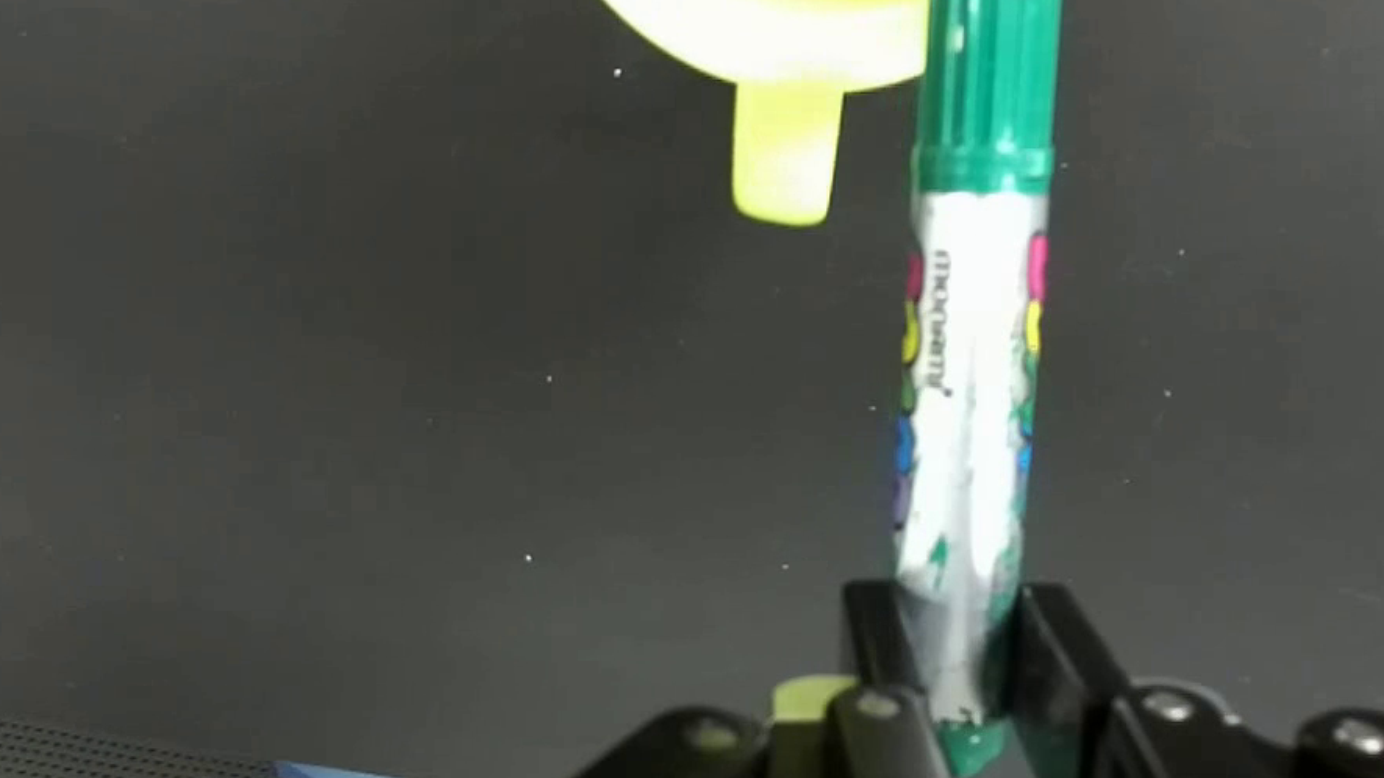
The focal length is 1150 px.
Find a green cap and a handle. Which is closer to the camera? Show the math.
Green cap: at (983, 150), depth ≈ 14.4 cm
Handle: at (789, 189), depth ≈ 20.8 cm
Depths: 14.4 < 20.8
Answer: green cap
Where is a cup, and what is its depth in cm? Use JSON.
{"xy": [803, 28], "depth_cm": 16.4}
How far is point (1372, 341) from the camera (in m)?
0.294
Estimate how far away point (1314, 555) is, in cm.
33.9
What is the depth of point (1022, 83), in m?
0.143
